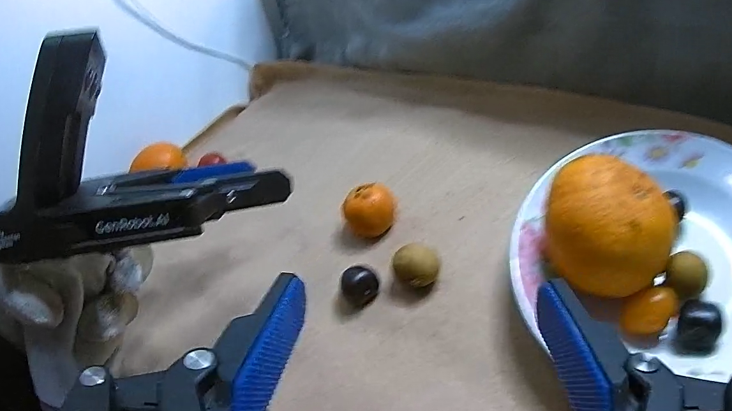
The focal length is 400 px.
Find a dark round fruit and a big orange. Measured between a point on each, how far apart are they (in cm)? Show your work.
Dark round fruit: at (359, 285), depth: about 22.3 cm
Big orange: at (611, 224), depth: about 15.6 cm
Offset in the image plane: about 12.5 cm
Depth offset = 22.3 - 15.6 = 6.7 cm
Total distance = sqrt(offset in the image plane^2 + depth offset^2) = sqrt(12.5^2 + 6.7^2) = 14.2 cm
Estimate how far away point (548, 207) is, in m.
0.185
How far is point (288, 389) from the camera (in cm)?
19.3
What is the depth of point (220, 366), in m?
0.071
